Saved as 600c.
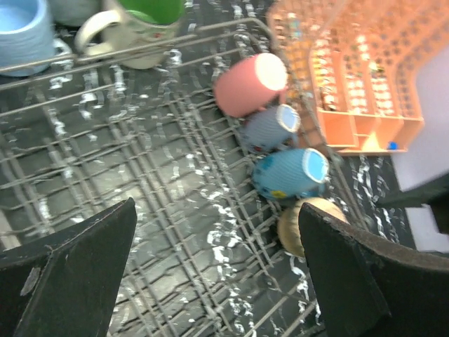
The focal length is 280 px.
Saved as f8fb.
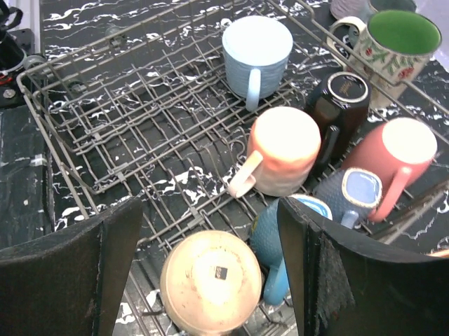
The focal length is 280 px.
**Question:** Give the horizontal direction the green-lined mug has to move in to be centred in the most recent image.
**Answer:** Left.

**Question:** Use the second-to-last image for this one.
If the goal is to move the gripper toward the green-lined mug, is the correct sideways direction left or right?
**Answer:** Left.

